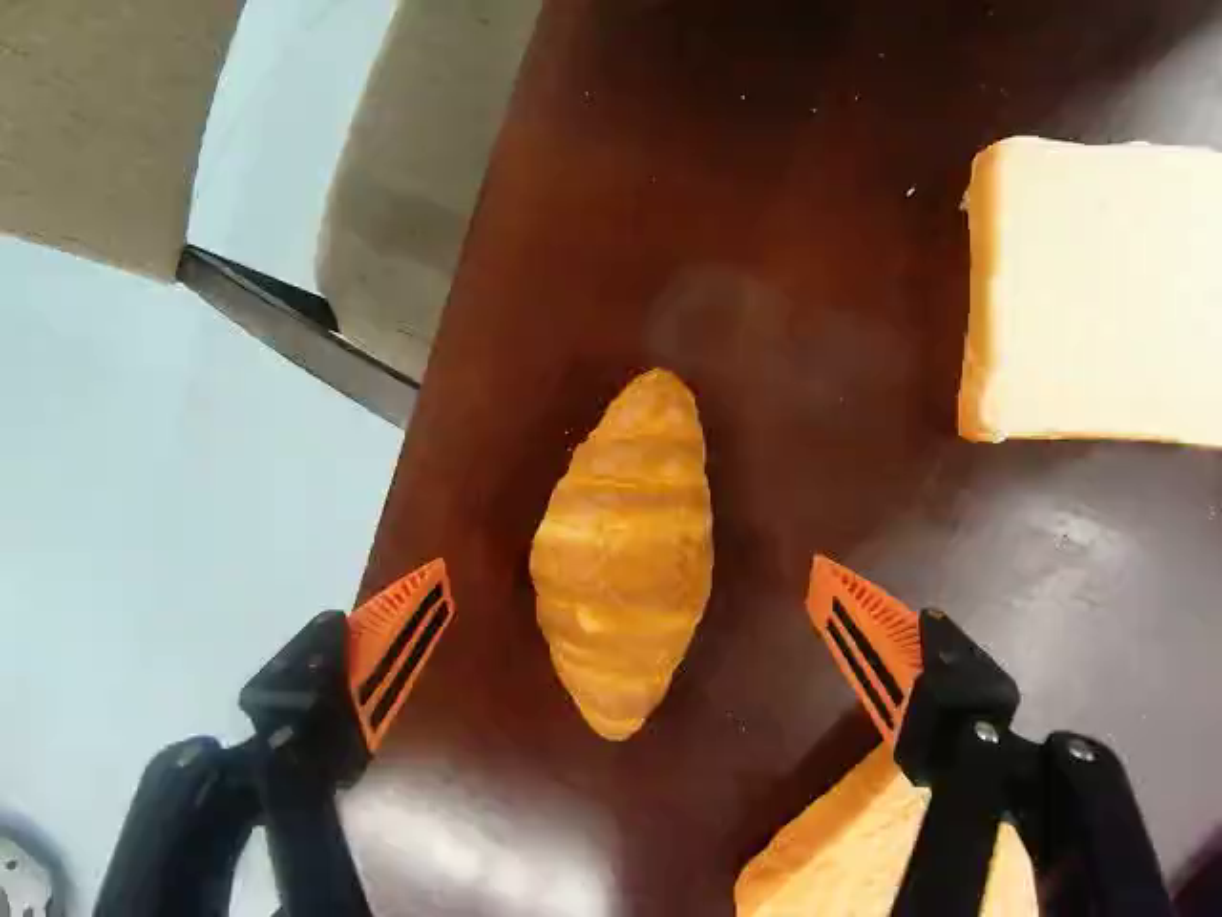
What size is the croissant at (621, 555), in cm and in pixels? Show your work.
True size ≈ 13.2 cm
Opposite edges: (621, 392), (621, 738)
Size in the image = 738 - 392 = 346 px
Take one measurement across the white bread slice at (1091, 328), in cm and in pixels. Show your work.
True size ≈ 10.7 cm
Opposite edges: (1089, 437), (1096, 147)
Size in the image = √((1096 - 1089)² + (437 - 147)²) = 290 px
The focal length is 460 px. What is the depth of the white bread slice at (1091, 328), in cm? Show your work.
Depth = focal length · true size / size in the image = 460 · 10.7 / 290 = 17.0 cm
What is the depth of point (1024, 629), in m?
0.196
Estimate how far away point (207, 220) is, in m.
0.886
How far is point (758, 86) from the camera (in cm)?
17.6
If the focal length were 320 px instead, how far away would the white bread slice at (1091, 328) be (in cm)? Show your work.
Depth = focal length · true size / size in the image = 320 · 10.7 / 290 = 11.8 cm
